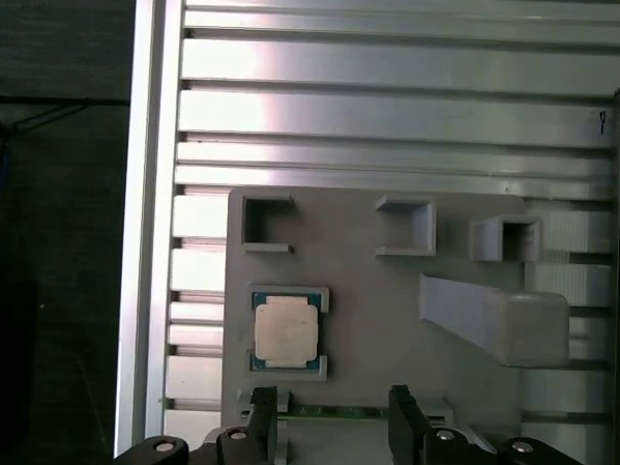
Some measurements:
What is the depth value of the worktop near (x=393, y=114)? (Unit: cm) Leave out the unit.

31

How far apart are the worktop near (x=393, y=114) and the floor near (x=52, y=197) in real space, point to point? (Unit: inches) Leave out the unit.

46

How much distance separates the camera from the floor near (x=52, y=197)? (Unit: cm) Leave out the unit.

116

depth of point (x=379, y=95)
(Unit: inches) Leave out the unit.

12

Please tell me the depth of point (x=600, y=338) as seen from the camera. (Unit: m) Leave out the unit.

0.30

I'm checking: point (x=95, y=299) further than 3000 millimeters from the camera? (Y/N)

N

